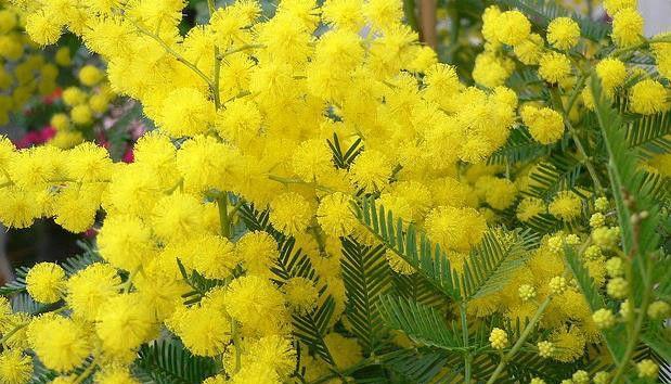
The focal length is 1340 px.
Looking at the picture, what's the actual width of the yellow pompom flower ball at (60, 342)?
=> 1.5cm.
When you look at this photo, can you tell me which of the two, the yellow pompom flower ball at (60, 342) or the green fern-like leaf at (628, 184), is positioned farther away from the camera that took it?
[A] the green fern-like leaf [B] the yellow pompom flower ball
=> [B]
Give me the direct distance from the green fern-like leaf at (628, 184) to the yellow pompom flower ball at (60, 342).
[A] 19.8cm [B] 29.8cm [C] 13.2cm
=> [C]
